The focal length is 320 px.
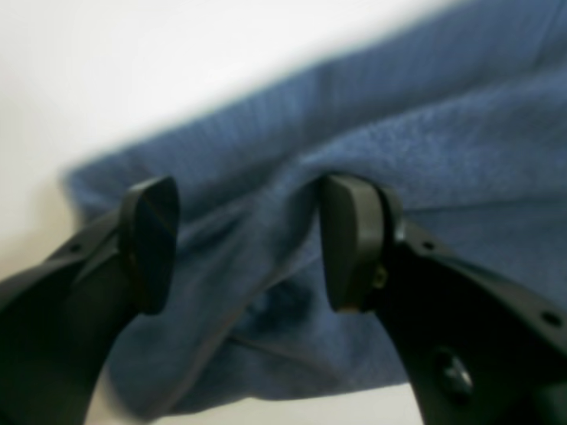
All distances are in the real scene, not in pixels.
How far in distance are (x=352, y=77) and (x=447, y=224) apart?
6.7cm

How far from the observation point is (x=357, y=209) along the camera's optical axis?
0.273ft

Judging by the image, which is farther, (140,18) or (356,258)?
(140,18)

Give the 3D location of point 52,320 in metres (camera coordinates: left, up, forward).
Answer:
(0.048, -0.022, 0.062)

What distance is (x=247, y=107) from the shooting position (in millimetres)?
122

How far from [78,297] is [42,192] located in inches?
5.09

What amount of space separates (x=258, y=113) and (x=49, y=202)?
0.418ft

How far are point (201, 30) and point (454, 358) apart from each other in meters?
0.16

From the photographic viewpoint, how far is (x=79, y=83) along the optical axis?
0.16 meters

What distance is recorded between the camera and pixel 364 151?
0.12 metres

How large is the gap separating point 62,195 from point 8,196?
0.112 ft

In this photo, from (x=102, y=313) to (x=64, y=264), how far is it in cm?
1.7

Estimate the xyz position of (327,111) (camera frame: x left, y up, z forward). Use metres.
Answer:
(-0.016, 0.038, 0.123)

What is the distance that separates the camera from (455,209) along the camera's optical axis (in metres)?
0.13

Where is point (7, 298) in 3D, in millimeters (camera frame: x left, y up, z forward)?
(51, -16, 55)

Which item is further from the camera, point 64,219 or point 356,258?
point 64,219

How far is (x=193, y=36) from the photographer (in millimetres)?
151

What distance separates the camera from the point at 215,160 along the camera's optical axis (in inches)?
4.84

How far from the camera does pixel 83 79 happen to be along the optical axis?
6.19 inches

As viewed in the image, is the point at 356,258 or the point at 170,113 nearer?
the point at 356,258

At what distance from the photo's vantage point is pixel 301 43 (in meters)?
0.15
